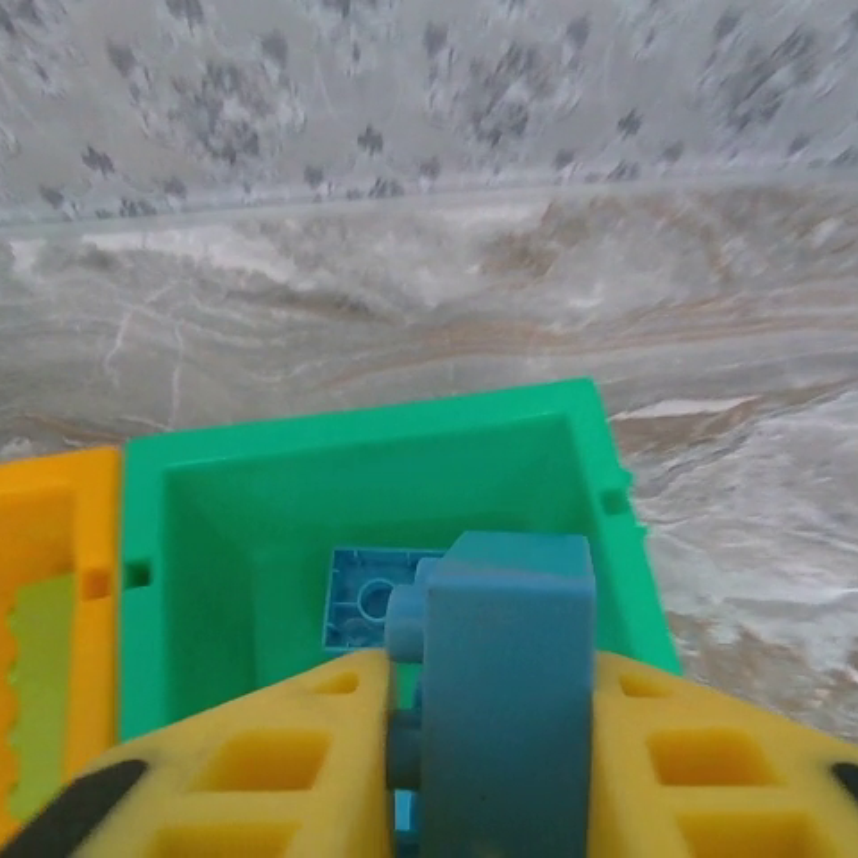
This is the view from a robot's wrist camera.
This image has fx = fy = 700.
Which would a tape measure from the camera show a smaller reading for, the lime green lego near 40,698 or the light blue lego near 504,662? the light blue lego
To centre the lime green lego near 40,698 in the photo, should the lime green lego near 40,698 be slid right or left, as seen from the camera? right
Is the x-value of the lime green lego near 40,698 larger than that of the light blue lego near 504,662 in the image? no
